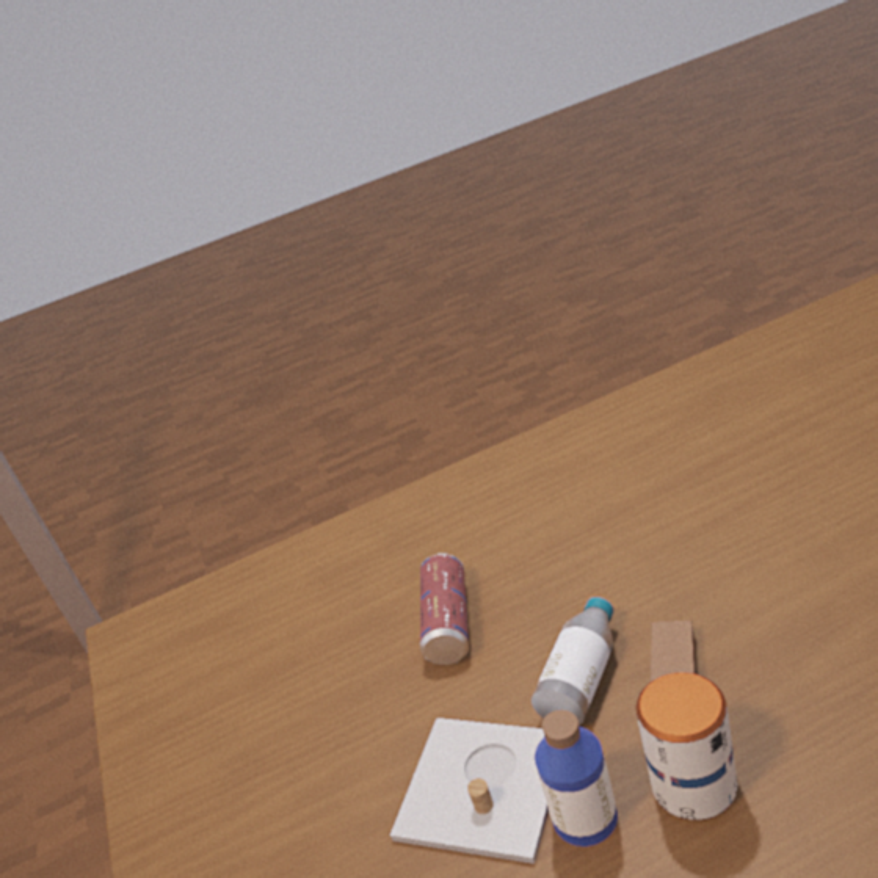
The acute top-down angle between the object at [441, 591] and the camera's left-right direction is 89°.
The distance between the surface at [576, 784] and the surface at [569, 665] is 16.4 cm.
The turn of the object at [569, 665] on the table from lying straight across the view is 65°.
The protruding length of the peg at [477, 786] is 2.7 cm.
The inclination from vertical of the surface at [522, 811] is 90°.
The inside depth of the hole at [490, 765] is 0.5 cm.
